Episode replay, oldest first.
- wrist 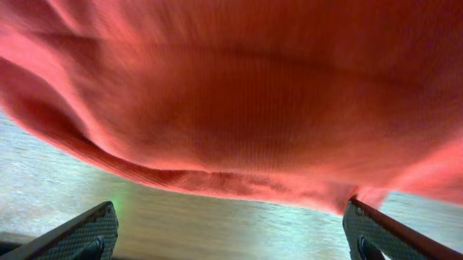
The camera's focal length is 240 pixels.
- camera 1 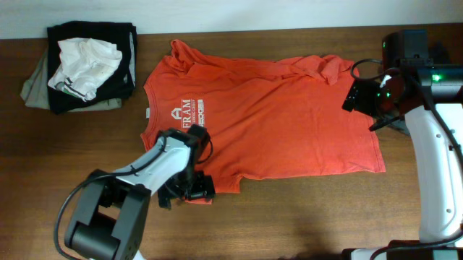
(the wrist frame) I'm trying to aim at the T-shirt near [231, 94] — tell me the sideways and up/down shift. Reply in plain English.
Slide 0.001 metres right and 0.050 metres up.
